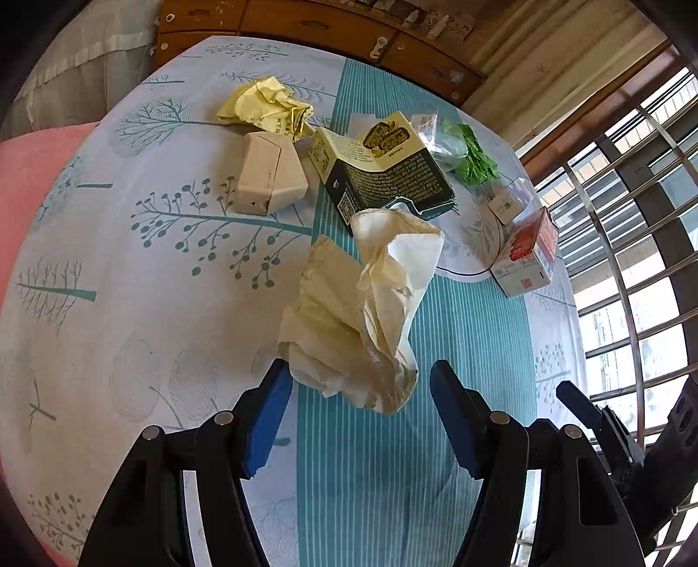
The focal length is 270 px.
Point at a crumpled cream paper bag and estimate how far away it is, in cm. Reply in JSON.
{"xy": [361, 313], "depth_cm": 9.8}
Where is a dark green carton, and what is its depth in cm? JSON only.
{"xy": [384, 170], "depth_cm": 19.1}
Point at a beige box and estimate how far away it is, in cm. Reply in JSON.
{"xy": [268, 172], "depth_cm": 14.6}
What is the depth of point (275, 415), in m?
0.09
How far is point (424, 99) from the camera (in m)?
0.35
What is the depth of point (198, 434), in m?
0.06
